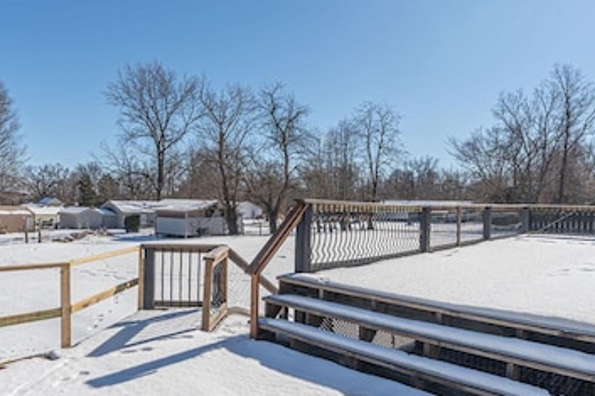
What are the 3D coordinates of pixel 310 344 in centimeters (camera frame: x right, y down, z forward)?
(10, 142, 432)

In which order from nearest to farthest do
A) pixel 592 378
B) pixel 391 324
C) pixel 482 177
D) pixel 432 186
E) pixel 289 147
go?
pixel 592 378 < pixel 391 324 < pixel 289 147 < pixel 482 177 < pixel 432 186

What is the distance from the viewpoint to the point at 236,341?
4525 mm

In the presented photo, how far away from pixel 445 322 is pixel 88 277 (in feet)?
32.1

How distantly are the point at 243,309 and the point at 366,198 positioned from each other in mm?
36356

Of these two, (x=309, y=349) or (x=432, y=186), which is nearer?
(x=309, y=349)

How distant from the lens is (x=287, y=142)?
31.5 m

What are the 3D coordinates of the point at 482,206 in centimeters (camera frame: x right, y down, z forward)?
(415, 22, 1117)

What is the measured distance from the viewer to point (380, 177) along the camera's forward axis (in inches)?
1656

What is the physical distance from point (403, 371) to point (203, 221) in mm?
27138

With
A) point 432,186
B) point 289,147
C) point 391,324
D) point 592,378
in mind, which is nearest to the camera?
point 592,378

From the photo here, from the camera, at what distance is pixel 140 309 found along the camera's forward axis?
20.0 feet

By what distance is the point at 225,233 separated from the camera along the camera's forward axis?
1231 inches

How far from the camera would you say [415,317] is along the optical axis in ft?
13.6

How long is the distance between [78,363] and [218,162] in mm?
27816

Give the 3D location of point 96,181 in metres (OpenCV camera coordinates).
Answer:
(-26.48, -2.23, 55.17)

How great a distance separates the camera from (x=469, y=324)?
3859mm

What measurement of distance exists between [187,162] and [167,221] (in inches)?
498

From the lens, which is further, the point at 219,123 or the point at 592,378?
the point at 219,123

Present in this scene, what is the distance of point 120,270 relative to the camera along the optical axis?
12355mm

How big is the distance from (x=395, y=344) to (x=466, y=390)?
1.38 meters

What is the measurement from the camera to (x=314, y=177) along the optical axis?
106 ft

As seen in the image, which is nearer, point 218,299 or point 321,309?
point 321,309
